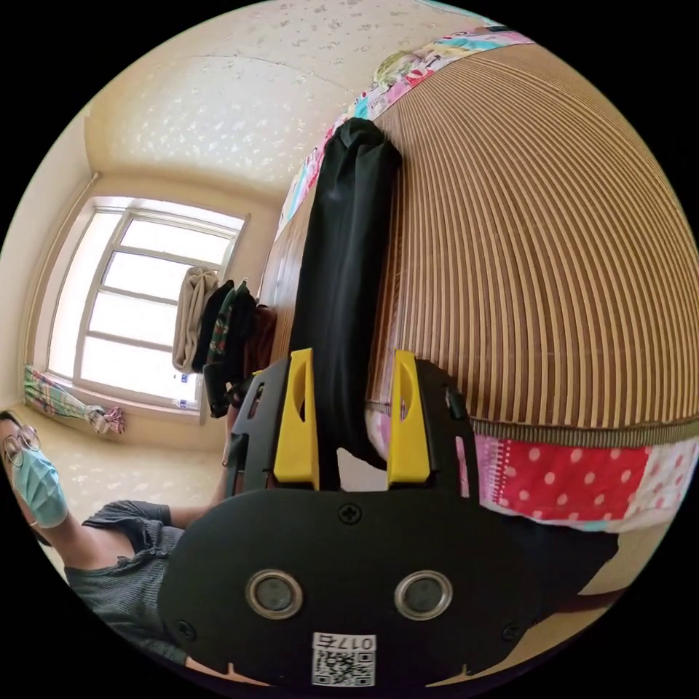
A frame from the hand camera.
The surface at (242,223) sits 160.1 centimetres from the camera.
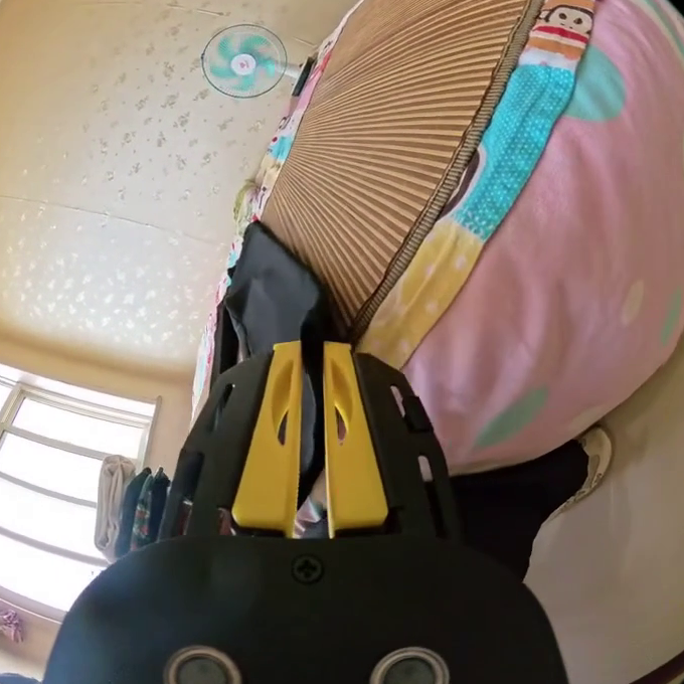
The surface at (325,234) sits 33.9 centimetres from the camera.
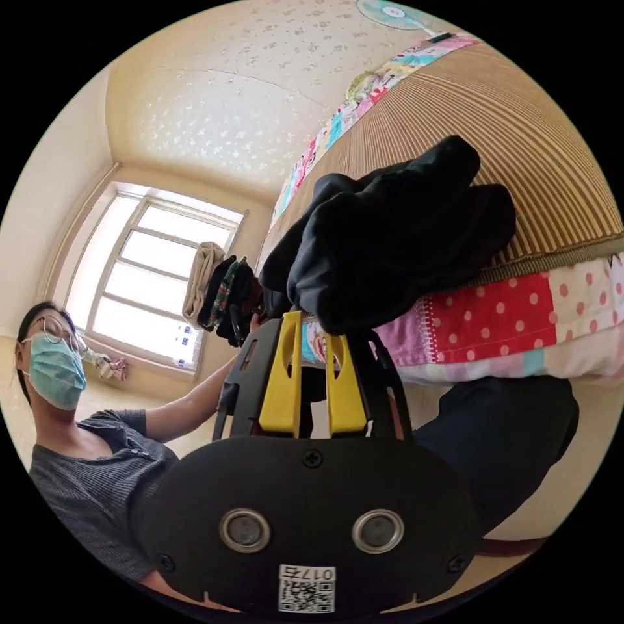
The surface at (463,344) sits 12.3 centimetres from the camera.
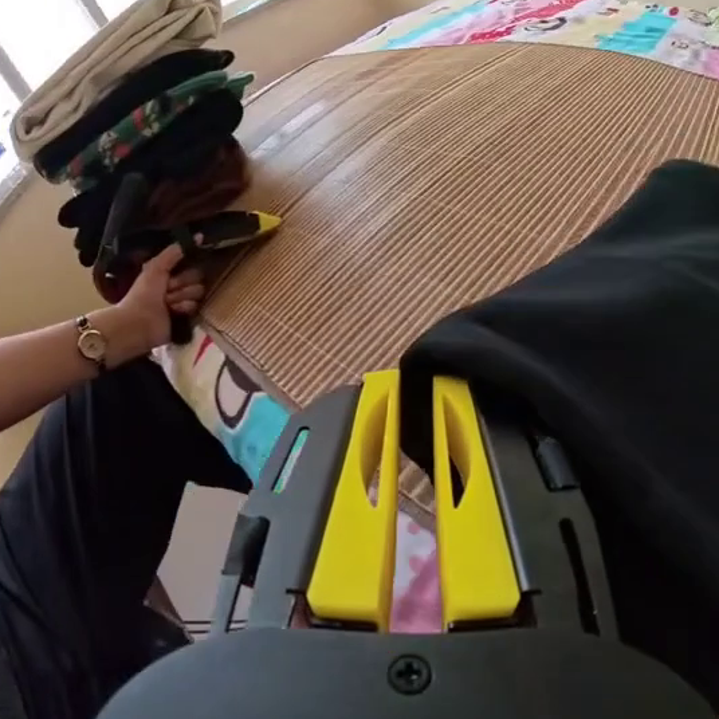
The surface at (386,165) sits 44.2 centimetres from the camera.
